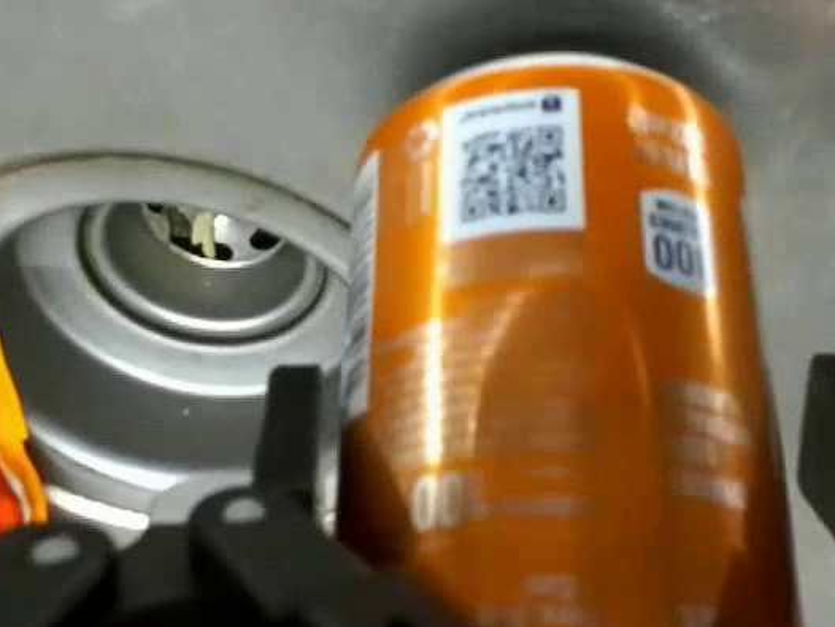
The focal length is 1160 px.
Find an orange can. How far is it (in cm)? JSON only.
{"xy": [564, 481], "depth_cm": 13.0}
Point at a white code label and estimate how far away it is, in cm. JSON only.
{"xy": [507, 132], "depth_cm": 15.1}
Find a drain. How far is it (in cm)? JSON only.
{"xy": [146, 267], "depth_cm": 28.0}
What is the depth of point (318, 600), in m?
0.10
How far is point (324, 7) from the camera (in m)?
0.17
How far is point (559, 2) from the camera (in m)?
0.17
